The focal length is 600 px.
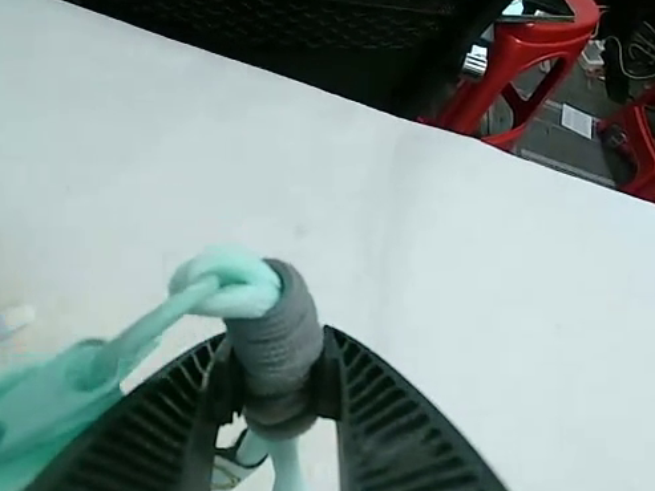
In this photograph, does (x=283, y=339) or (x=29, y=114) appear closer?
(x=283, y=339)

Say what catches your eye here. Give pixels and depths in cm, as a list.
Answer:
- grey wound binding [270, 324]: 12.0 cm

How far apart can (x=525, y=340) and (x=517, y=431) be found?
6.2cm

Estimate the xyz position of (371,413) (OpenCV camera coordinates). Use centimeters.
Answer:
(0.8, 2.9, 10.5)

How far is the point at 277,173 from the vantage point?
0.396 m

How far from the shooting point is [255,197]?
38.1 centimetres

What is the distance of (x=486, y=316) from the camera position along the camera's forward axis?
0.396 meters

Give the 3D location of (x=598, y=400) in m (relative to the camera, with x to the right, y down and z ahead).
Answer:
(0.173, 0.099, 0.392)

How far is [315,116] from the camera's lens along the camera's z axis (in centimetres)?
43.1

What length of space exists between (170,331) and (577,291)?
28.4 centimetres

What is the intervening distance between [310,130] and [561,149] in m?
1.433

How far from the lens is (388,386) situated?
0.114 meters

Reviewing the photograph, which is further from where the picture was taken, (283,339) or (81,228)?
(81,228)

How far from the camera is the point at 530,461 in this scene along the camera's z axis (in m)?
0.356

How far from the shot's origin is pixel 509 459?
35.2cm

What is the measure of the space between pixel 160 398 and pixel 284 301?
1.19 inches

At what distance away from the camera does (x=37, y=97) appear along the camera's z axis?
1.195ft
